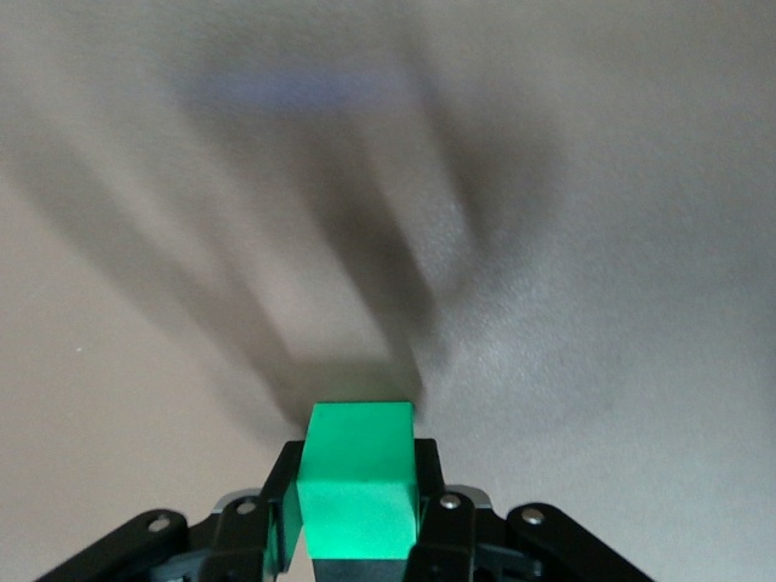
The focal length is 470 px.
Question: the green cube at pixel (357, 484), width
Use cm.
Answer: 3.4 cm, roughly.

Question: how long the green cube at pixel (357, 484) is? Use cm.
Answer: around 4.8 cm

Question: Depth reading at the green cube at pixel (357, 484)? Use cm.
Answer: Approximately 13.5 cm.

